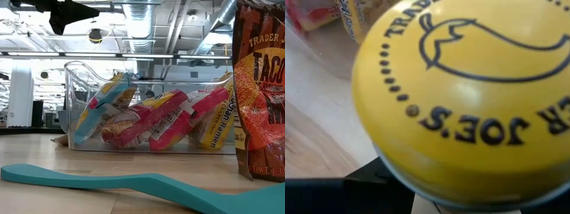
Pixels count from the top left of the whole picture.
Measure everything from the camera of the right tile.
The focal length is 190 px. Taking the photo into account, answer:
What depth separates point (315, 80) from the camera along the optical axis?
19.4 cm

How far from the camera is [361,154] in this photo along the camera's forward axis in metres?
0.146

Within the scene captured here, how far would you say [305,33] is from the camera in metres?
0.236

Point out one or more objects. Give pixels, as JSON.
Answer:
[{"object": "yellow round lid", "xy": [492, 98]}]

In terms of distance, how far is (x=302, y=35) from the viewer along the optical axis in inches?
9.23

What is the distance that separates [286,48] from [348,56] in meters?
0.081

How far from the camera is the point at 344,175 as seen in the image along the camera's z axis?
140mm

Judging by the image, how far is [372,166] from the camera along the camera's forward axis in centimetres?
6.7

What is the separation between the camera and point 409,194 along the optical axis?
0.081m

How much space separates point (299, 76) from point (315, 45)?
0.140 feet

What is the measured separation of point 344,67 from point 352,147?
3.38 inches

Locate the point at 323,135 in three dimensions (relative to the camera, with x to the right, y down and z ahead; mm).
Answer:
(-82, 22, 160)

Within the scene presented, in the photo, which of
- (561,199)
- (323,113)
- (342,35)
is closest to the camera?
(561,199)

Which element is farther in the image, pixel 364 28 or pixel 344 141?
pixel 364 28

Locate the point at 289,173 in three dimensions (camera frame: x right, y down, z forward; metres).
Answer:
(-0.099, 0.049, 0.149)

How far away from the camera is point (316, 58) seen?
8.27 inches

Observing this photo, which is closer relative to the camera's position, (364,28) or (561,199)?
(561,199)
